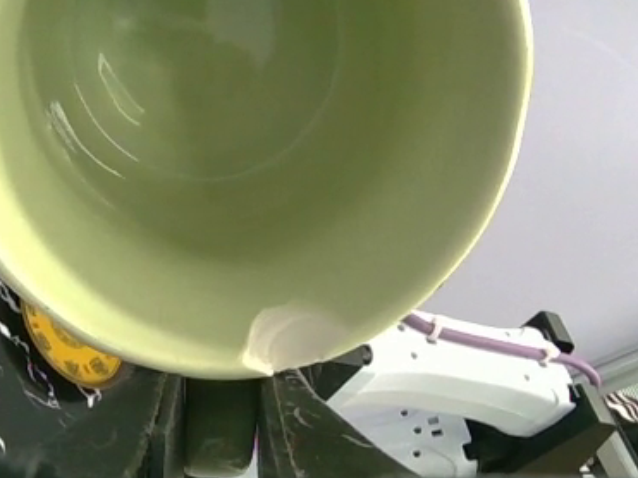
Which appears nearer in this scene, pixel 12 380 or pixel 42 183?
pixel 42 183

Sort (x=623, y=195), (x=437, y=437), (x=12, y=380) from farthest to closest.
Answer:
(x=623, y=195) > (x=12, y=380) > (x=437, y=437)

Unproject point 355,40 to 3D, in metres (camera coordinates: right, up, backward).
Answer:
(0.006, 0.036, -0.126)

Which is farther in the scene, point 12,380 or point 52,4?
point 12,380

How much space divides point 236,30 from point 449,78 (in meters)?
0.042

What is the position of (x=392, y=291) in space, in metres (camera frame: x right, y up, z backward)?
(0.011, -0.008, -0.107)

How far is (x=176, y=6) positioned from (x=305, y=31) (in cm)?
2.4

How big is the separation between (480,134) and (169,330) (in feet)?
0.184

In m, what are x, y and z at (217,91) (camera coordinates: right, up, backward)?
(-0.020, 0.029, -0.130)

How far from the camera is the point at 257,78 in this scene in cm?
13.1

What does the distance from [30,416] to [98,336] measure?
1.797ft

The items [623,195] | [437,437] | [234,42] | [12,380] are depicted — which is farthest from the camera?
[623,195]

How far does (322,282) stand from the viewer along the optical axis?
11.5cm

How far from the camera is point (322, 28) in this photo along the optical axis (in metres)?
0.127

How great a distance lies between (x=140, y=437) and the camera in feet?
0.273

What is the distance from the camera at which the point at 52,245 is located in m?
0.098

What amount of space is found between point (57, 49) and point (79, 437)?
0.064m

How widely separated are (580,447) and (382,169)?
0.415 m

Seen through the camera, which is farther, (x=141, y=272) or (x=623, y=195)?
(x=623, y=195)

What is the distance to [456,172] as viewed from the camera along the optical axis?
0.359 feet

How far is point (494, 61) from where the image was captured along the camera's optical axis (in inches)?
4.03

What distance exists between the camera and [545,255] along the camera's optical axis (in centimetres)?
78.1

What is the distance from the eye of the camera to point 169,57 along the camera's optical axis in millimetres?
125
